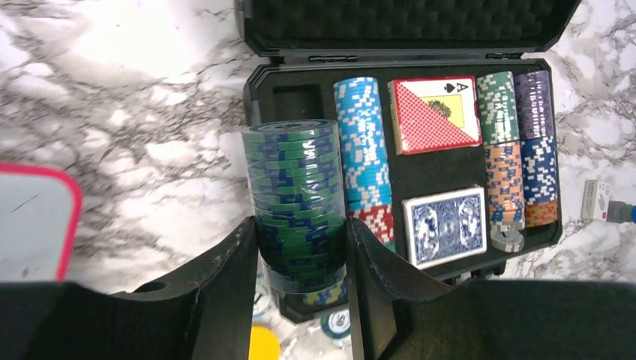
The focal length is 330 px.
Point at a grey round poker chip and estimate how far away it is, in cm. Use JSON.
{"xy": [506, 241], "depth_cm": 33.2}
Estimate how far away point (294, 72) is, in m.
0.258
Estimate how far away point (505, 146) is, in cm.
31.5
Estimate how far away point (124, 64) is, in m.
0.262
